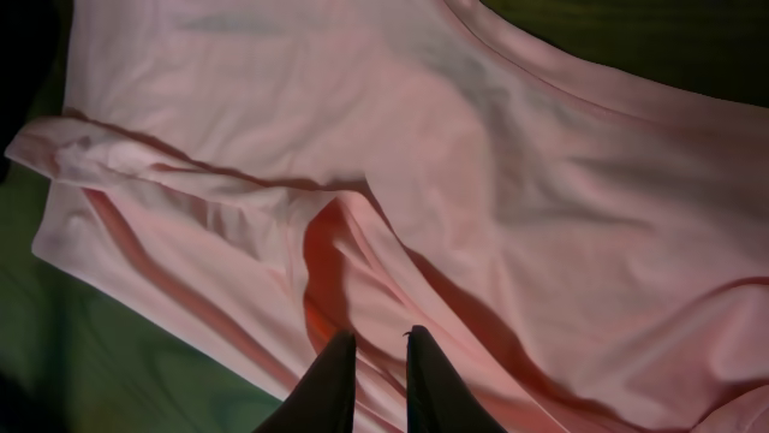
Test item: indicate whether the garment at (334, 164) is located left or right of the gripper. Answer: left
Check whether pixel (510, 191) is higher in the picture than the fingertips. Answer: yes
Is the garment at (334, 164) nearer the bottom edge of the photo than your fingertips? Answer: no
